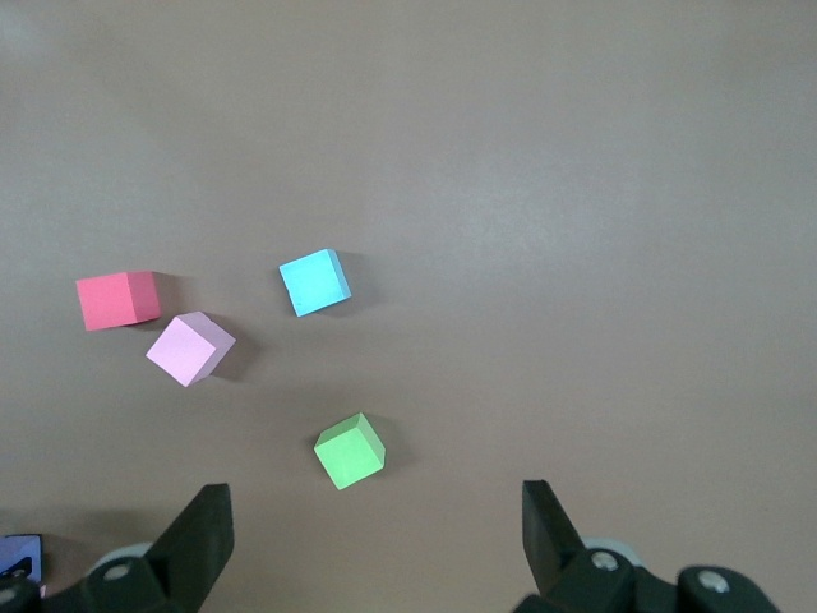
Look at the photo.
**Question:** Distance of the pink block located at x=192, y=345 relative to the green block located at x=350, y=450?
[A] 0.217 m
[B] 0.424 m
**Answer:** A

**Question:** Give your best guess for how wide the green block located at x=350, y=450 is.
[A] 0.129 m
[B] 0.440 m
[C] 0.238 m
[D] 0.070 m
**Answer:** D

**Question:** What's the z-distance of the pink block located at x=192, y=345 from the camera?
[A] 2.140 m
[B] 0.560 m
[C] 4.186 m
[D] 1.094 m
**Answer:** B

